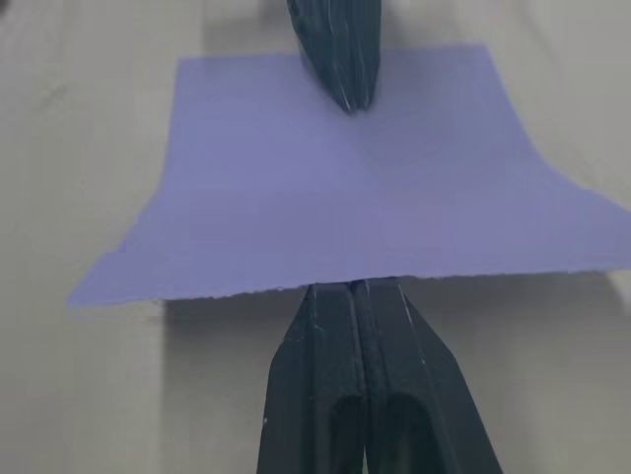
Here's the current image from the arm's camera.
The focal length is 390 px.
Determine the distance from point [321, 301] to point [540, 403]. (in centimeters) Answer in JSON.

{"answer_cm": 7.1}

Measure the straight-line distance from point [179, 394] to point [528, 384]. (in centimeters) Answer in JSON.

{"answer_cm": 9.3}

Depth of point [540, 403] from the viewer, in centimeters? Answer in JSON.

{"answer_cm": 9.9}

Give me the range from the camera to point [321, 301]. (in centimeters) Answer in JSON.

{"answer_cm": 7.2}

How far off is point [411, 331] from whoever took this picture, in centimeters? Answer in JSON.

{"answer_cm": 6.7}

Tell me the distance from the viewpoint to point [490, 129]. (in centimeters) Answer in JSON.

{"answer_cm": 14.2}

Is point [528, 384] or is point [332, 101] the farther one from the camera? Answer in JSON.

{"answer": "point [332, 101]"}

